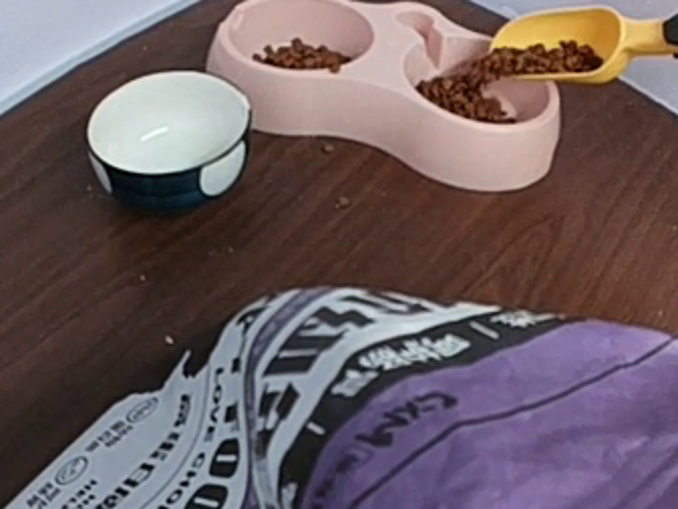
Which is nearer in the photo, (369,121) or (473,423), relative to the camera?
(473,423)

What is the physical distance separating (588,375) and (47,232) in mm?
435

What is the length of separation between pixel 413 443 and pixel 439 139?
0.427 meters

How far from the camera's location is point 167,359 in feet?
1.321

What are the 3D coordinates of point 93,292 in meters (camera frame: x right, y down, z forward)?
(-0.163, 0.022, 0.430)

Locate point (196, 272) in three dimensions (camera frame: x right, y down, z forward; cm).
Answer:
(-9.5, 1.1, 44.6)

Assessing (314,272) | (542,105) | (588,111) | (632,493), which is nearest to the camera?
(632,493)

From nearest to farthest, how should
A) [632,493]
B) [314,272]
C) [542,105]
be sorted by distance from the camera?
[632,493], [314,272], [542,105]

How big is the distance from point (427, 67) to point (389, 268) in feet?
0.694

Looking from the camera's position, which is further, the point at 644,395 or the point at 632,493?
the point at 644,395

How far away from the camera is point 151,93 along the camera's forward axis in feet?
1.571

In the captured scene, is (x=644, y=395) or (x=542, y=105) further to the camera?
(x=542, y=105)

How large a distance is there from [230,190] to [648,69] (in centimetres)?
49.3

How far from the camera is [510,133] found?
0.492 m

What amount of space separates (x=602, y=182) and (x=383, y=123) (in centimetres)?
19.3

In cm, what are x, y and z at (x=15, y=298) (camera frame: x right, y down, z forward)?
(-21.8, 2.4, 42.2)

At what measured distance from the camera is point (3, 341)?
0.400 m

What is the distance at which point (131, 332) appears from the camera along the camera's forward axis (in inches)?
16.26

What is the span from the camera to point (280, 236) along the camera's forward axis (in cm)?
47.1

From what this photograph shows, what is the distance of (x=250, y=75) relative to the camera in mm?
518

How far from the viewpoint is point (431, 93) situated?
0.563m

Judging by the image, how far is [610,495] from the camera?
78mm

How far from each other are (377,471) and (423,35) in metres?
0.557
